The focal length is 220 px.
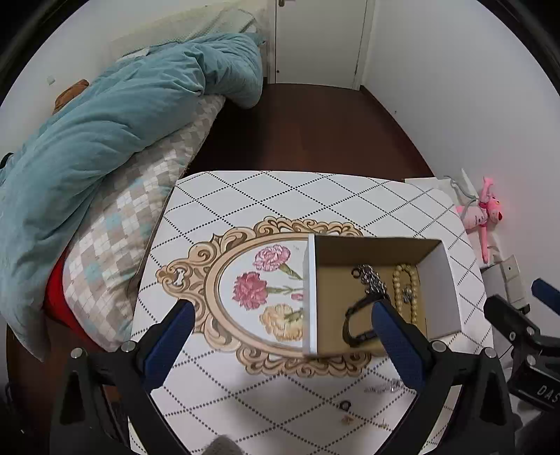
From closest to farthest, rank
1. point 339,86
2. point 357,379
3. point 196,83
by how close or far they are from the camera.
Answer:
point 357,379 → point 196,83 → point 339,86

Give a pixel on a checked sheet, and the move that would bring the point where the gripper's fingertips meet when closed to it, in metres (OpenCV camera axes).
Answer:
(140, 217), offset (-0.239, -0.070, 0.176)

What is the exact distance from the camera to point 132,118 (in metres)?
0.27

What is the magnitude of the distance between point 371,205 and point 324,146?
0.94 metres

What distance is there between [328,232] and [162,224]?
26.1 centimetres

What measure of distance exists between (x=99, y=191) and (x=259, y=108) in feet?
4.68

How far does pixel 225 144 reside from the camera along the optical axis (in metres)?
1.14

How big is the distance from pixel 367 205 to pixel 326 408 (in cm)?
30.5

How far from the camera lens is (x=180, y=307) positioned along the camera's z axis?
0.09 meters

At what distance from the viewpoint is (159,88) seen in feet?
0.98

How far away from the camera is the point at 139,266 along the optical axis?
0.958 feet

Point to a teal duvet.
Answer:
(105,116)

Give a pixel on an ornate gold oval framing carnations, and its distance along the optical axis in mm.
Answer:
(259, 287), 264 mm

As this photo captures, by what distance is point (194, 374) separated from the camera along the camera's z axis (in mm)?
202

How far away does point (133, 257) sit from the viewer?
28.4 cm

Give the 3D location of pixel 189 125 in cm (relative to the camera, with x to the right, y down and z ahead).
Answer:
(-24.2, -29.5, 47.0)

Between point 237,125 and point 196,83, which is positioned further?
point 237,125

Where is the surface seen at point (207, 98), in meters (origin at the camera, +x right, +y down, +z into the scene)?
(-0.248, -0.464, 0.572)

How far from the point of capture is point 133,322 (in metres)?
0.23

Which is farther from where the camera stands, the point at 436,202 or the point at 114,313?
the point at 436,202
